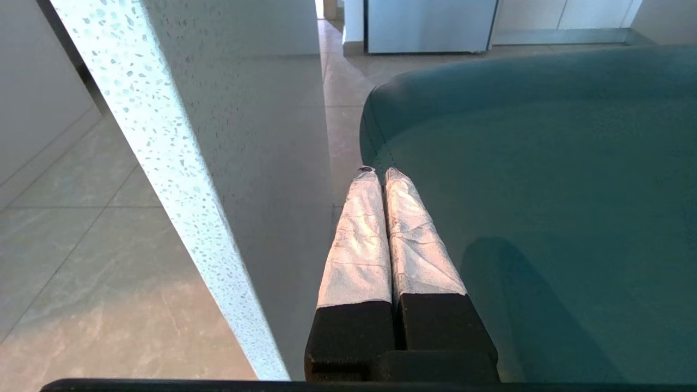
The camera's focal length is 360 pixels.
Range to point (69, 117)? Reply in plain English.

About 1.318 m from the camera.

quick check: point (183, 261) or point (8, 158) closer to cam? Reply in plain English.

point (183, 261)

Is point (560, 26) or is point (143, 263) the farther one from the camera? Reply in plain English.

Probably point (560, 26).

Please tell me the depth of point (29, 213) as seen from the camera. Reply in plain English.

The depth is 1.073 m.

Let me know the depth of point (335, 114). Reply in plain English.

I'd say 1.459 m.

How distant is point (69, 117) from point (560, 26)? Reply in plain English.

They're about 2.281 m apart.

